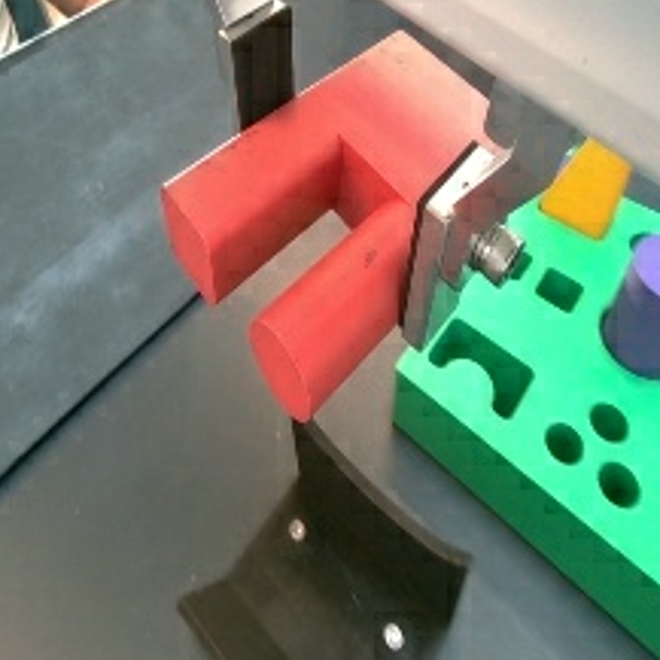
Input: Is the spot at (591, 202) further away from the camera than the spot at (402, 244)?
Output: Yep
Input: The spot at (330, 53) is how far from the spot at (594, 488)?
Output: Roughly 42.8 centimetres.
Input: Camera-wise, the spot at (409, 299) or the spot at (330, 53), which is closer?
Output: The spot at (409, 299) is the nearer one.
Input: What distance separates the spot at (326, 150) from the camera?
Output: I'd say 14.4 centimetres.
Input: How far is the spot at (591, 202) located from the spot at (409, 299)?
Output: They're about 29.9 centimetres apart.
Input: How far does the spot at (594, 488) lie from the point of view of this shot?
Output: About 27.3 centimetres.
Input: What's the z-distance of the spot at (50, 594) from the camera?
Output: It's about 30.5 centimetres away.
